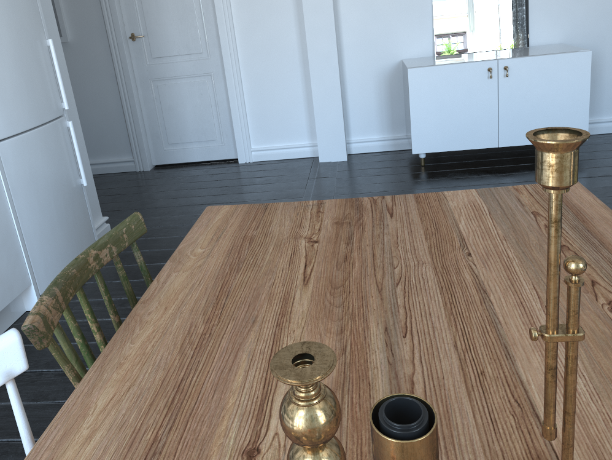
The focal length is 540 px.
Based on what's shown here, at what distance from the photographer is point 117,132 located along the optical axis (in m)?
4.59

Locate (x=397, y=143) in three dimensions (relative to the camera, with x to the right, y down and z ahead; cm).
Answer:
(75, -71, 438)

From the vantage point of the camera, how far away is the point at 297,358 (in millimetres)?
492

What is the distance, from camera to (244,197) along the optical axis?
3768 mm

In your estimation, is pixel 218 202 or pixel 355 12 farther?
pixel 355 12

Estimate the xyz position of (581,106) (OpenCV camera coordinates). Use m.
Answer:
(1.87, -0.84, 3.61)

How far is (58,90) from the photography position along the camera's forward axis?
9.09 ft

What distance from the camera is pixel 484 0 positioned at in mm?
3875

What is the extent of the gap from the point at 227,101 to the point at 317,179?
1.15 meters

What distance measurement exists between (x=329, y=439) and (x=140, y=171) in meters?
4.50

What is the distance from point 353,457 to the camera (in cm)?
70

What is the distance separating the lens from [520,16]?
389cm

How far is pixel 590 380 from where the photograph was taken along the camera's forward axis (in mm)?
766

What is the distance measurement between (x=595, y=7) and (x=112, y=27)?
3.72 metres

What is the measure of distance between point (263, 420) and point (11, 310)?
217 cm

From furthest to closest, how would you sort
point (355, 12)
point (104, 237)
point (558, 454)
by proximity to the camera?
point (355, 12)
point (104, 237)
point (558, 454)

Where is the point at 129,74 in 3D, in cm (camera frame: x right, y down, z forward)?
(-146, -127, 435)

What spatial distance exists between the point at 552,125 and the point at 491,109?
0.44m

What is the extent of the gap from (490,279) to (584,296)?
0.52 ft

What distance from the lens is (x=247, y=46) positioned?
13.7 ft

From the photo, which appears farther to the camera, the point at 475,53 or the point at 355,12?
the point at 475,53

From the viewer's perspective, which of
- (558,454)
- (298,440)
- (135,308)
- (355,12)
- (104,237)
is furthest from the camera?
(355,12)

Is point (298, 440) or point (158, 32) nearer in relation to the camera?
point (298, 440)
